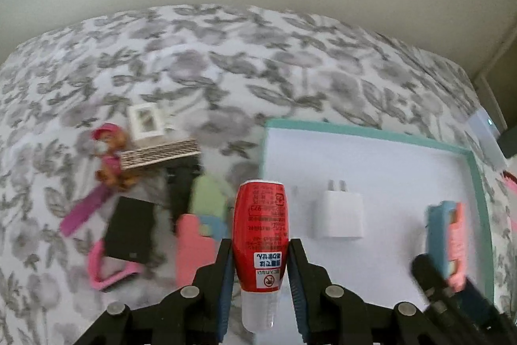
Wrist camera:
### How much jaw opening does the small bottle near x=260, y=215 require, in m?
0.025 metres.

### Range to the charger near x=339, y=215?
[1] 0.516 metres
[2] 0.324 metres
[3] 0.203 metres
3

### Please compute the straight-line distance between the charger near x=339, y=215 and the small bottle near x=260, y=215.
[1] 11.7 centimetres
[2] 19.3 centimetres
1

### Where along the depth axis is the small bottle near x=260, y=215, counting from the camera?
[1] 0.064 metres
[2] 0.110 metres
2

